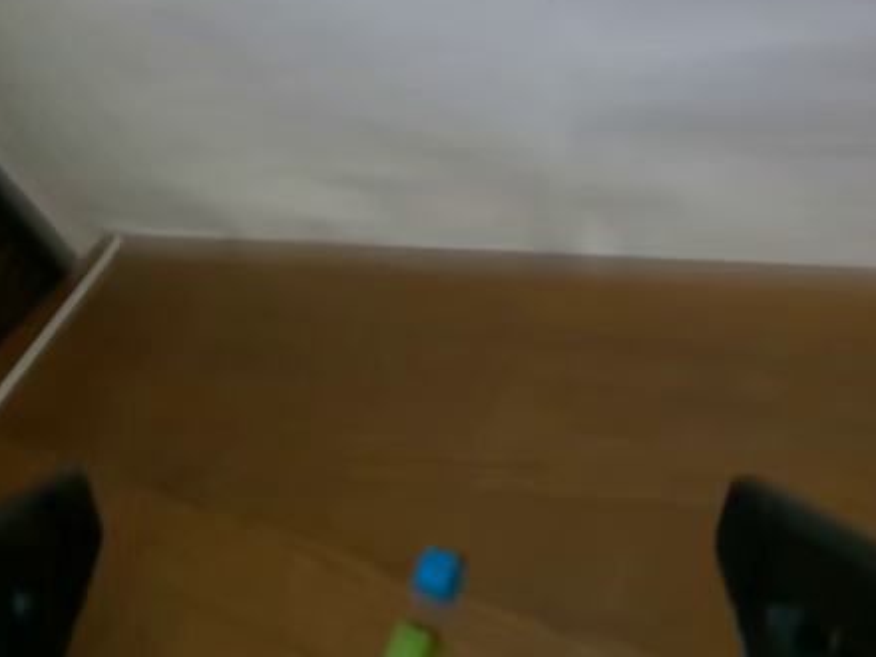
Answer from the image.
In the real world, how wide is the small blue cube? 3.6 cm
